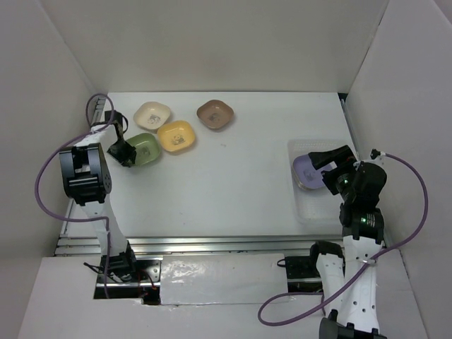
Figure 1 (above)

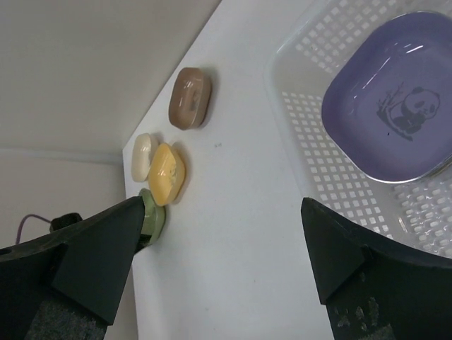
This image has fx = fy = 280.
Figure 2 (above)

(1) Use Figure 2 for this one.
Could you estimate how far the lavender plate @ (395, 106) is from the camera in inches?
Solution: Somewhere near 11.3 inches.
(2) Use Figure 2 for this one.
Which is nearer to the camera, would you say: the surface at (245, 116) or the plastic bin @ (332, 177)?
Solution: The plastic bin @ (332, 177), by the look of it.
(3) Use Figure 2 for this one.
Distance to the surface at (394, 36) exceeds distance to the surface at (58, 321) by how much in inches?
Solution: Looks like 7.8 inches.
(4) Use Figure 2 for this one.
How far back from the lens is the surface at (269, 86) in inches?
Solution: About 13.2 inches from the camera.
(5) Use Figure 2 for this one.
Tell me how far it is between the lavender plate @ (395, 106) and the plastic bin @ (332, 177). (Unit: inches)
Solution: Around 3.9 inches, point to point.
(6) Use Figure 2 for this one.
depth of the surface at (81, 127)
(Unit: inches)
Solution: About 35.6 inches from the camera.
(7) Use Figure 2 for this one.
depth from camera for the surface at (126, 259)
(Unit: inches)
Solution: The camera is 4.9 inches from the surface at (126, 259).
